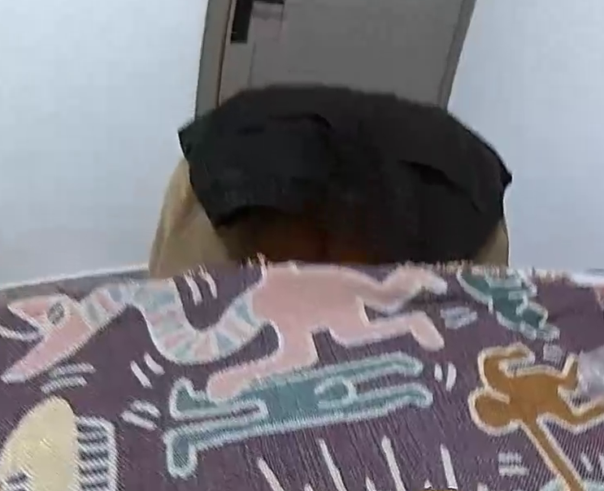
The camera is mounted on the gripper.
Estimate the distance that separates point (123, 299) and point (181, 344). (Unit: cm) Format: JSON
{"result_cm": 8.2}

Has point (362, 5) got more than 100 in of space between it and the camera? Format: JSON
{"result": false}

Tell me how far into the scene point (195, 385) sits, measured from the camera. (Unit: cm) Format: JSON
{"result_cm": 39.5}

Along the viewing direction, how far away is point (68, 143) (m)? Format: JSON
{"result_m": 1.528}

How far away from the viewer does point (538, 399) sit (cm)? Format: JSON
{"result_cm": 39.8}

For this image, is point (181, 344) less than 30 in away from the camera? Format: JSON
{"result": true}

